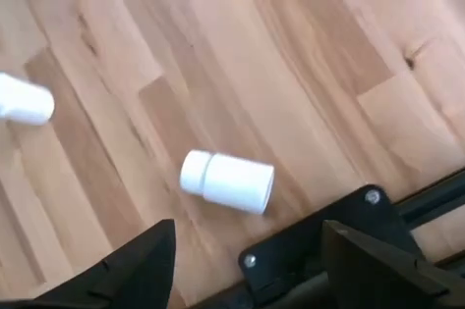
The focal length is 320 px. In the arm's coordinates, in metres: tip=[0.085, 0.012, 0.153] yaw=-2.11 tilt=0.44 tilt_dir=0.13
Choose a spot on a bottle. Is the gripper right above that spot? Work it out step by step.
Bottle: pixel (229, 180)
Spot straight below the gripper: (292, 196)
Offset right in the image ≈ -0.045 m
Offset up in the image ≈ 0.014 m
Image right, in the arm's axes = (cos(yaw), sin(yaw)) = (cos(-2.11), sin(-2.11)) = (-0.513, -0.858)
Image up, in the arm's axes = (-sin(yaw), cos(yaw)) = (0.858, -0.513)
Move = offset right × image right + offset up × image up = -0.045 × (-0.513, -0.858) + 0.014 × (0.858, -0.513) = (0.035, 0.031) m
Goal = tip + move = (0.085, 0.012) + (0.035, 0.031) = (0.120, 0.043) m
Length of the move = √(0.035² + 0.031²) = 0.047 m
Lined up (within 0.02 m)? 0.047 ≥ 0.02, so no
